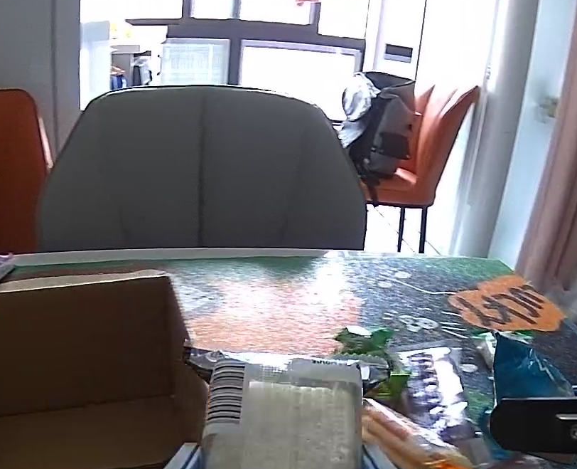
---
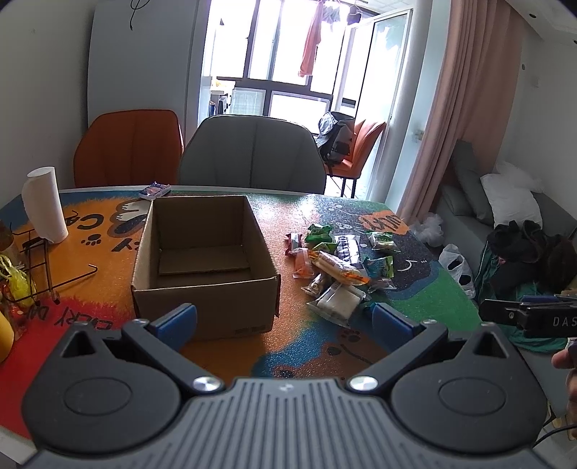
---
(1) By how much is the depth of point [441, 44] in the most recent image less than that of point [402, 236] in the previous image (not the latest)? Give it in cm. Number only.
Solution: 108.0
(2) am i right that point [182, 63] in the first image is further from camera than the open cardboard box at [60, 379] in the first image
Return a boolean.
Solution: True
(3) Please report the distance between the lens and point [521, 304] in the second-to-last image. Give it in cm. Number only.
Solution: 57.8
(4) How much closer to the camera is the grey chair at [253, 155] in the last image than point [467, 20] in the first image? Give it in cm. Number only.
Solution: 120.8
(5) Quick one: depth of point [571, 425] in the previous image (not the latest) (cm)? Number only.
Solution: 13.3
